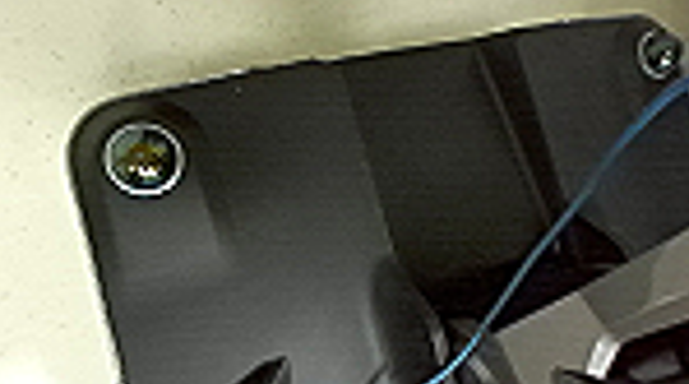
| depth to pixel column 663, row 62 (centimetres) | 46.5 |
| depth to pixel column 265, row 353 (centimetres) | 32.5 |
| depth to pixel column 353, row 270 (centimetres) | 34.4 |
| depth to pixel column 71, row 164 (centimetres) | 30.9 |
